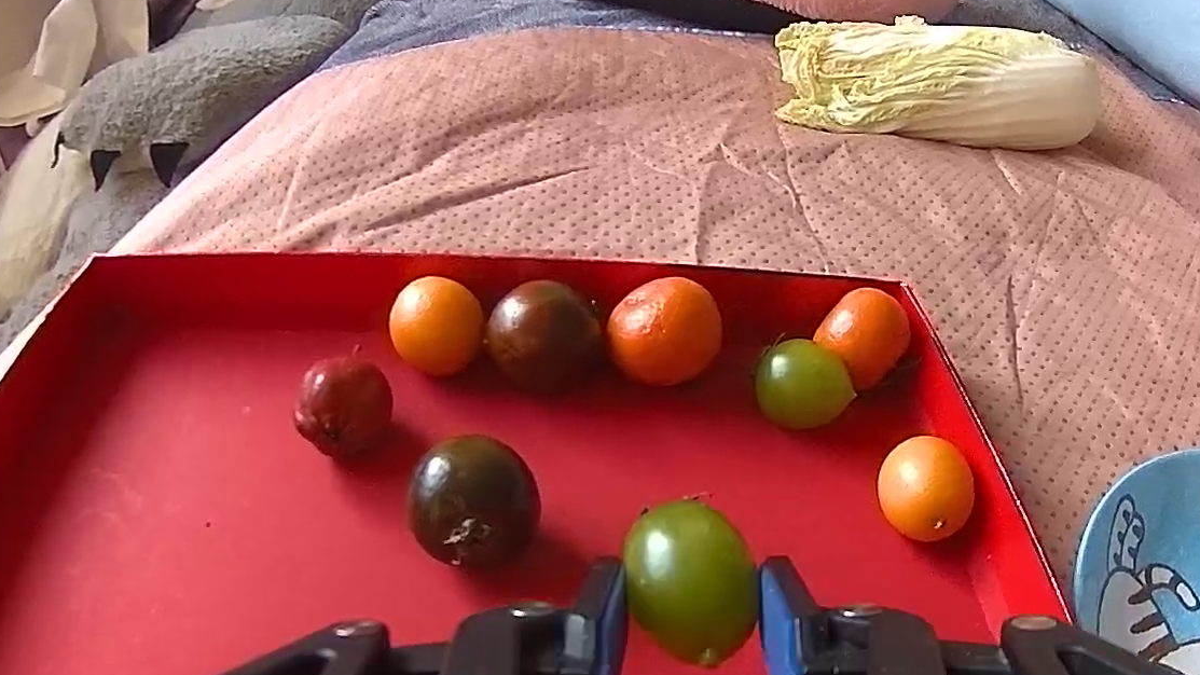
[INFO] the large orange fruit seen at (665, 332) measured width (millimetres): 41
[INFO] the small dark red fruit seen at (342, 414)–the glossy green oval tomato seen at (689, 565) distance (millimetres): 142
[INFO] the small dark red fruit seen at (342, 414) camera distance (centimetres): 22.8
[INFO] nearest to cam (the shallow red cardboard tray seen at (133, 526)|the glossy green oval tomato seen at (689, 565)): glossy green oval tomato
